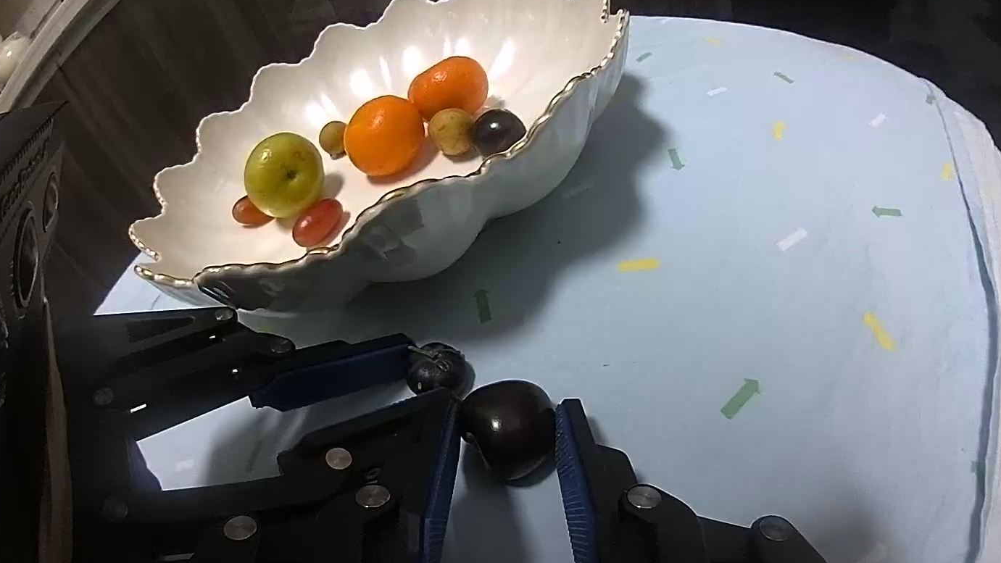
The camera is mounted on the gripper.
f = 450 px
A gripper closing on the dark cherry at pixel [509, 419] needs an opening of about 2.4 centimeters.
Depth comparison of the white scalloped bowl at pixel [549, 49] and the dark cherry at pixel [509, 419]: the farther is the white scalloped bowl.
